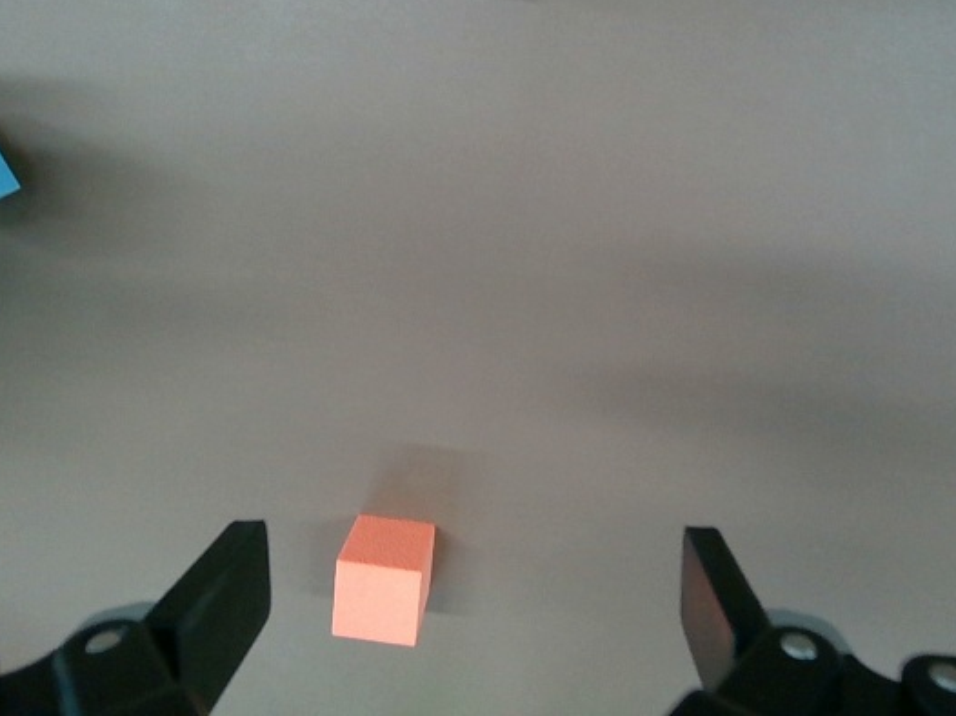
Which gripper side, right or left, should face the orange block at (384, 578) for a sideways push, as the camera sees it? left
If the gripper swept sideways toward the orange block at (384, 578), which of its sides, left or right, would the gripper reach first, as seen from the camera? right
